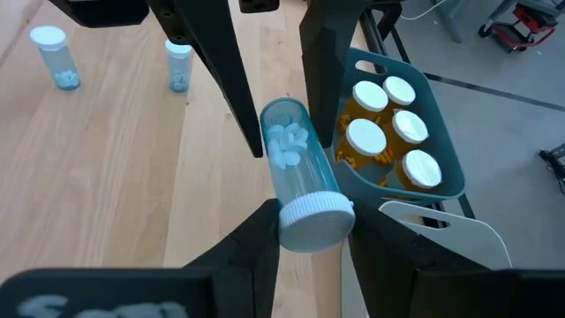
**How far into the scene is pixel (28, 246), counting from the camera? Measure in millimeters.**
The depth is 228 millimeters.

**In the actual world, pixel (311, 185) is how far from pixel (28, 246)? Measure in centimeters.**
Straight line: 25.7 centimeters.

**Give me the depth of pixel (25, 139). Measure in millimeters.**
It's about 269 millimeters away.

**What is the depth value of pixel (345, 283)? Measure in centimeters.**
Close to 27.2 centimeters.

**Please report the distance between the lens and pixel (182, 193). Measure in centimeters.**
It's 28.7 centimeters away.

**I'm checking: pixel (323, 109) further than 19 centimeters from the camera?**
No.

